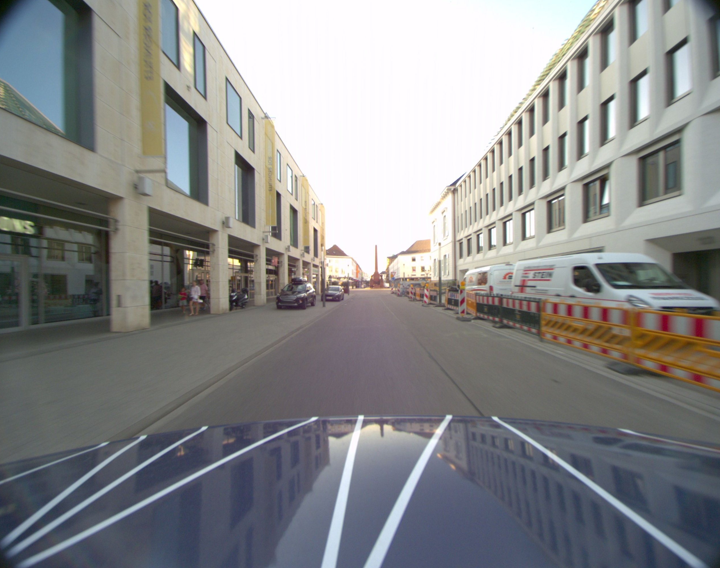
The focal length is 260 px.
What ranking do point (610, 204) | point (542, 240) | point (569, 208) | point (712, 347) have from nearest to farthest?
1. point (712, 347)
2. point (610, 204)
3. point (569, 208)
4. point (542, 240)

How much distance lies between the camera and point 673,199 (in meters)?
8.95

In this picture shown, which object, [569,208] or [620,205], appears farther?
[569,208]

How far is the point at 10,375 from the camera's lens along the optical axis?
189 inches

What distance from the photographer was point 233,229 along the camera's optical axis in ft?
47.9

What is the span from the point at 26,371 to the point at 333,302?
61.8 ft

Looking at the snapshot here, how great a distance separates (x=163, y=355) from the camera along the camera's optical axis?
20.2 ft

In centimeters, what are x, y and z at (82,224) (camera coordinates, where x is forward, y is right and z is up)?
(1082, -1147, 247)

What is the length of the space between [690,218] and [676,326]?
7869 mm

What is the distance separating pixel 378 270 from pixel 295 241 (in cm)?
4266

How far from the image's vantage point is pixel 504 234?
2040 centimetres

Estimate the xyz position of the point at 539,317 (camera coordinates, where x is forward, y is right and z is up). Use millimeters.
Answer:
(6479, 4483, -837)

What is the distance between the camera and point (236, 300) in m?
15.1

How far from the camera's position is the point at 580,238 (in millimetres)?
12541

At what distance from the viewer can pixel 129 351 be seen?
6.57m

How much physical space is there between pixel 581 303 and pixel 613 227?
6.46 meters

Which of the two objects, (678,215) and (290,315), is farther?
(290,315)

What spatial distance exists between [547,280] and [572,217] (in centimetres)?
705

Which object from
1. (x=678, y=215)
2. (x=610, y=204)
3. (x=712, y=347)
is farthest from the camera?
(x=610, y=204)

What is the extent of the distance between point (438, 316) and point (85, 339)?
13204 millimetres

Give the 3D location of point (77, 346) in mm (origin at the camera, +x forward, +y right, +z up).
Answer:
(6993, -7562, -1675)

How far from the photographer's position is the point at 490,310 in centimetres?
939

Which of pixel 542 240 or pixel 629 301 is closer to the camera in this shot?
pixel 629 301
